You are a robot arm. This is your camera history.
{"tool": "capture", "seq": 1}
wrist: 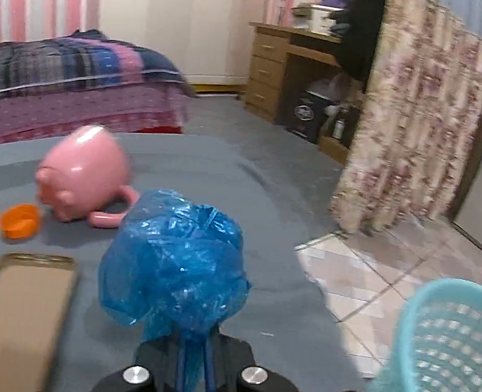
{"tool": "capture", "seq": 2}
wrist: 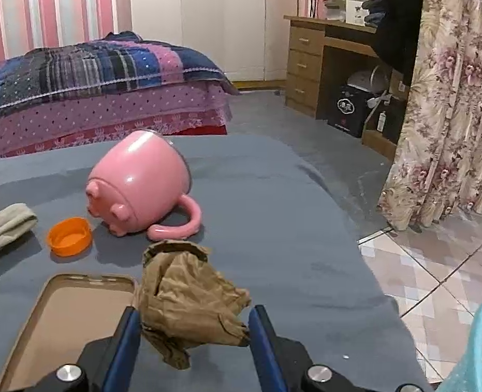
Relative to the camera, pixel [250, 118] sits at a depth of 216 centimetres.
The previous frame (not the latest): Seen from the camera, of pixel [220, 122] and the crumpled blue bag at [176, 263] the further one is pixel [220, 122].
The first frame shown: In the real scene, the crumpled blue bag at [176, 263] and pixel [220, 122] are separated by 216 centimetres, point to point.
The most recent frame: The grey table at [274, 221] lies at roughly 29 centimetres from the camera.
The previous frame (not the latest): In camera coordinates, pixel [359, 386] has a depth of 18 centimetres.
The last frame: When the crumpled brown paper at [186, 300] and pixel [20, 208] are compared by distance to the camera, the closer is the crumpled brown paper at [186, 300].
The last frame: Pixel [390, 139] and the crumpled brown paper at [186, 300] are 195 centimetres apart.
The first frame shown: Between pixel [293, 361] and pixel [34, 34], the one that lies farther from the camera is pixel [34, 34].
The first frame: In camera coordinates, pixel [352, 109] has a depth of 182 centimetres.
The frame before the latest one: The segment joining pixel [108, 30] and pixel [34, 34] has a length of 84 centimetres.
